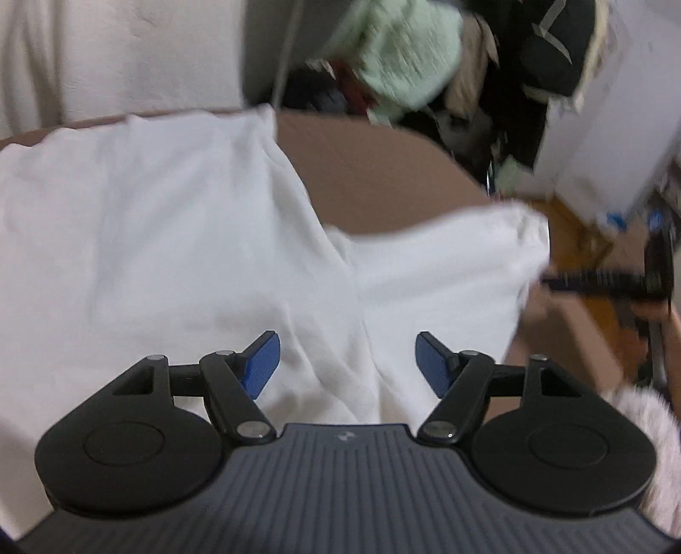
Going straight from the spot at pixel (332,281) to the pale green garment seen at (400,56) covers 84.4 cm.
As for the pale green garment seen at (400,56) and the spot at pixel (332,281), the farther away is the pale green garment seen at (400,56).
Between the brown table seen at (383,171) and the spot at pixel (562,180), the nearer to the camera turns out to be the brown table seen at (383,171).
